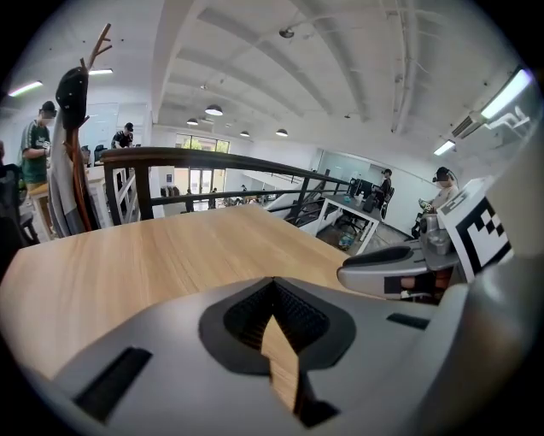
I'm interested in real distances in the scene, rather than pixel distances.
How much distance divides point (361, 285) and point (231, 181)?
23.586 ft

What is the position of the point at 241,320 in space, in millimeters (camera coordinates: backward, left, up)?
(-63, 18, -60)

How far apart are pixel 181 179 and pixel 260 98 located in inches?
191.78

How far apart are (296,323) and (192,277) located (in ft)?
0.915

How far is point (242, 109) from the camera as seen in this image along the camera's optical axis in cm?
441.6

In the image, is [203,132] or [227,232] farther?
[203,132]

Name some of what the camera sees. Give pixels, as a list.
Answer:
- coat stand (76, 153)

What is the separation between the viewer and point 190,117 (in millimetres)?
3949

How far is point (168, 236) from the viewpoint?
34.0 centimetres

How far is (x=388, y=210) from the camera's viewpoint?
3.763 m

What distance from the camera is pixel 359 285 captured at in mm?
110

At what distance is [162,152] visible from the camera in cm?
39.6

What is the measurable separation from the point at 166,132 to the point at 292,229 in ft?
21.466

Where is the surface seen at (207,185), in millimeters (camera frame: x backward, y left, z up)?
(-6173, 3353, 1716)

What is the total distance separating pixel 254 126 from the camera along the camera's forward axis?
5879mm

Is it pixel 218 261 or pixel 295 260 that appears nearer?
pixel 218 261

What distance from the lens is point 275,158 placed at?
20.033 ft

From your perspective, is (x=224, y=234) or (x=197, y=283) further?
(x=224, y=234)
